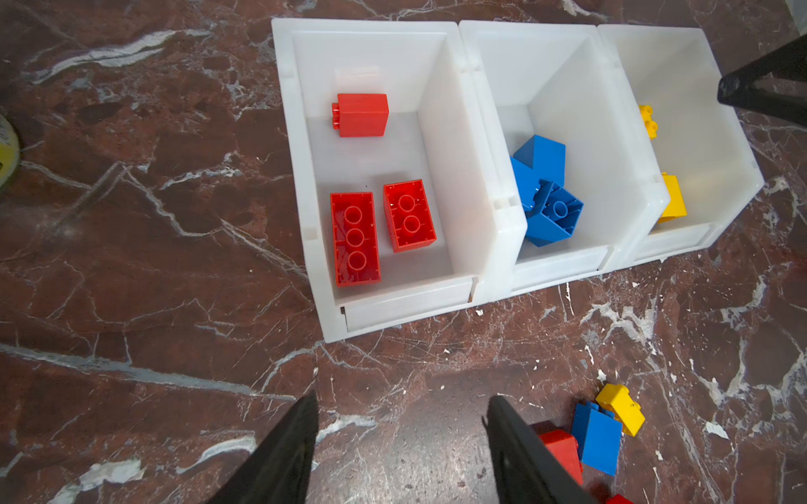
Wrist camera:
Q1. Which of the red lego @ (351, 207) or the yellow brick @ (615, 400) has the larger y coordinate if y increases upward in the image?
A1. the red lego

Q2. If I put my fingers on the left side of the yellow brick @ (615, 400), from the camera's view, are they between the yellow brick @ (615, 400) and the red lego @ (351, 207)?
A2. yes

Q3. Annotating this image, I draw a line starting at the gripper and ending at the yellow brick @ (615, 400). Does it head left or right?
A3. right

